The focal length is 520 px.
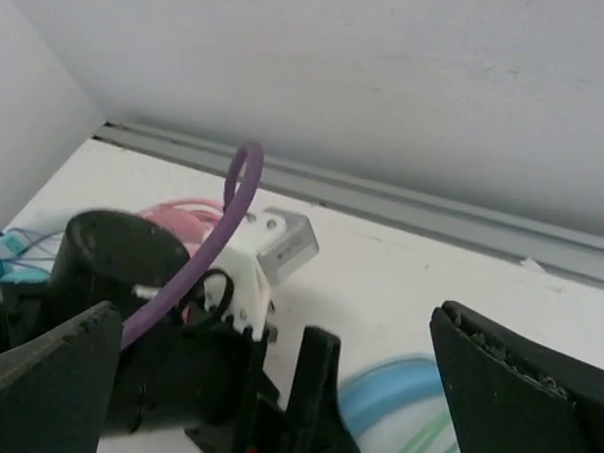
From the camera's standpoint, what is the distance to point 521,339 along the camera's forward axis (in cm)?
11.1

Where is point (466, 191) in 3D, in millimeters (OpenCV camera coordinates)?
(161, -35, 511)

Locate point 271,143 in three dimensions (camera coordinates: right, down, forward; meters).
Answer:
(-0.039, -0.103, 0.647)

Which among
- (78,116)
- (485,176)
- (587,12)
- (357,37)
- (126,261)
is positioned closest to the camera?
(126,261)

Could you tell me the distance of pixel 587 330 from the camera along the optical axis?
0.386 metres

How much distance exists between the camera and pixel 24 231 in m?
0.624

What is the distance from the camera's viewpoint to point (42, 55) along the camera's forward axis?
775 mm

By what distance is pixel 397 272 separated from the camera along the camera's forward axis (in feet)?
1.521

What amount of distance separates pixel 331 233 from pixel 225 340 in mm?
246

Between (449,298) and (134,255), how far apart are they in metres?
0.295

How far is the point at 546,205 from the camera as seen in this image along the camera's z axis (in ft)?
1.533

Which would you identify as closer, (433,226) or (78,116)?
(433,226)

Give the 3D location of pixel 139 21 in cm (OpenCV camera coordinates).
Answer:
(-18.9, -23.9, 59.6)

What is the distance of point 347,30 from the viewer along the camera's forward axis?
1.455ft

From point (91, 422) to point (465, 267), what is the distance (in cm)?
37.6

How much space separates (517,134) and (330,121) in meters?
0.193

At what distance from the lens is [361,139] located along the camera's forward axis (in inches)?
21.41

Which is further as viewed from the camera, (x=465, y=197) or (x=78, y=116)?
(x=78, y=116)

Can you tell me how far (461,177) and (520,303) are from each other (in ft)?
0.470

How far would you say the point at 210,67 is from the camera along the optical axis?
59.2 centimetres

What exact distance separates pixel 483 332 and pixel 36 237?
2.084ft

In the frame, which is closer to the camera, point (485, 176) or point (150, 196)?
point (485, 176)

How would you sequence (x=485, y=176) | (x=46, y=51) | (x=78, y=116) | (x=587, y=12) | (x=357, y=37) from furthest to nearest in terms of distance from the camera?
(x=78, y=116) → (x=46, y=51) → (x=485, y=176) → (x=357, y=37) → (x=587, y=12)
